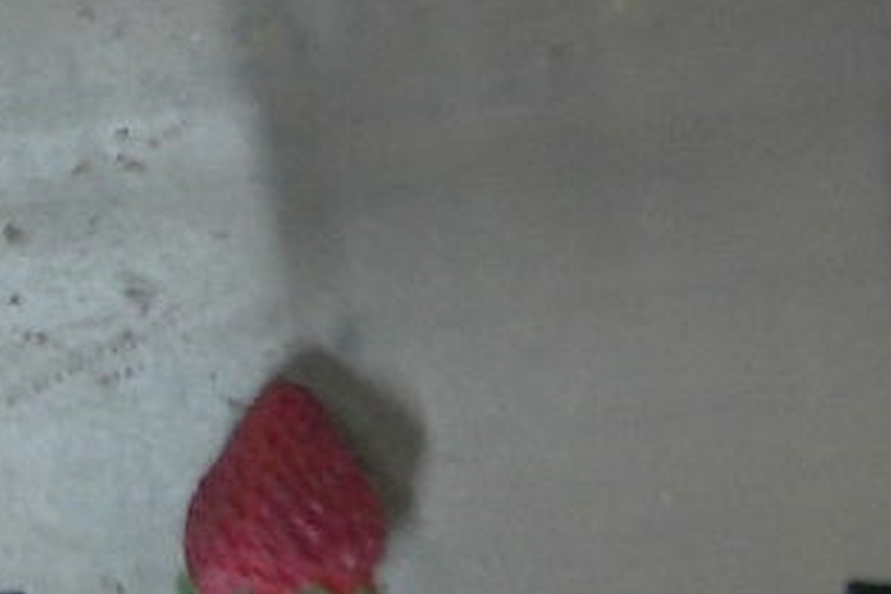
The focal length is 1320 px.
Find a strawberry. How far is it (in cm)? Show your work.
Location: (287, 521)
Edge pixels: (193, 497), (384, 532)
Size in the image = sqrt((384 - 193)^2 + (532 - 497)^2) = 194 px
Real size ≈ 2.9 cm
Distance = focal length * real size / size in the image = 1320 * 2.9 / 194 = 19.7 cm
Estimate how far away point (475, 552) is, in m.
0.210
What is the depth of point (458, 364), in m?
0.204
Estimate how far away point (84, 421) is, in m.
0.209
